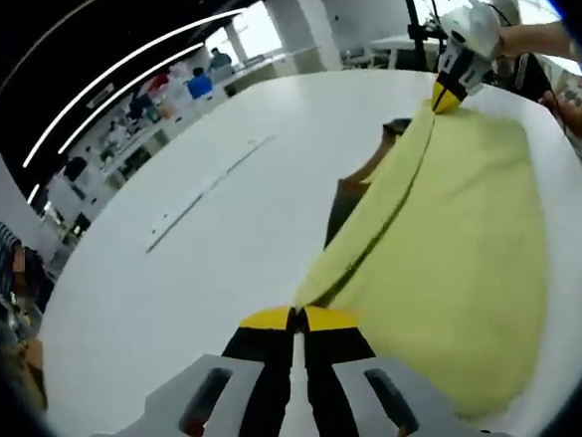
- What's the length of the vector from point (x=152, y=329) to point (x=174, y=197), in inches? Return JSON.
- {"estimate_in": 9.4}
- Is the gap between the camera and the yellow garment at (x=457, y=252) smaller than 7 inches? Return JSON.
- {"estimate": true}
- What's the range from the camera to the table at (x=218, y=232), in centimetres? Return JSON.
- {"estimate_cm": 23.0}
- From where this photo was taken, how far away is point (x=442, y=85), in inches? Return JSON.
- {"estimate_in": 8.0}
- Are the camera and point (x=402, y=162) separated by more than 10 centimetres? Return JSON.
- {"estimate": true}
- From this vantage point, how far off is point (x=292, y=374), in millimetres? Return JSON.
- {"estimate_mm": 111}
